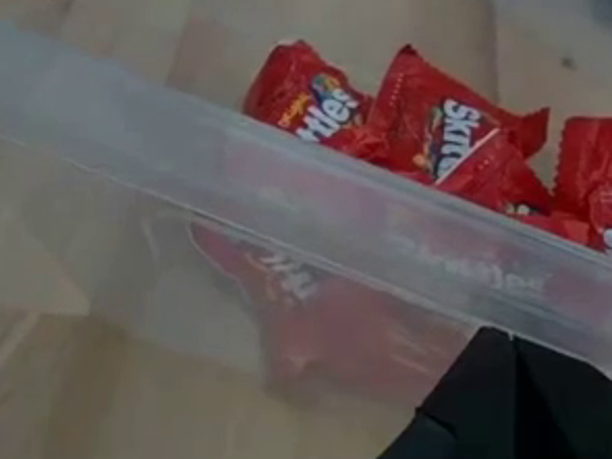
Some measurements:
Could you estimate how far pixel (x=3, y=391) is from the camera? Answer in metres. 0.221
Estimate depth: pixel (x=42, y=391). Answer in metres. 0.221
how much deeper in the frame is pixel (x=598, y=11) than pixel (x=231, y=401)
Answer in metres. 0.104
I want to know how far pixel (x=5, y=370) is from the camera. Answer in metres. 0.224
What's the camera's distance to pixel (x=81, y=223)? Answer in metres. 0.250
